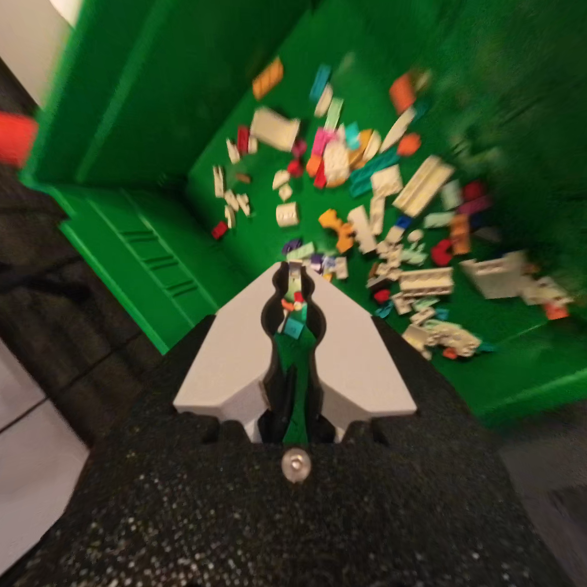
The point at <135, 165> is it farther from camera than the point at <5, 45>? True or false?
false
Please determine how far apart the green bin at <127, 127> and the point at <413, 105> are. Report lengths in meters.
About 0.179 m apart.
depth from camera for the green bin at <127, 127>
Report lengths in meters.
About 0.151 m from the camera.
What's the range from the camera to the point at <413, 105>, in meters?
Close to 0.155 m.
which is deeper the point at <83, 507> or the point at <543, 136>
Looks like the point at <543, 136>.
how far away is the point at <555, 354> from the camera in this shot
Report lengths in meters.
It's roughly 0.147 m from the lens.
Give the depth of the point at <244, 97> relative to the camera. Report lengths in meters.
Around 0.186 m.
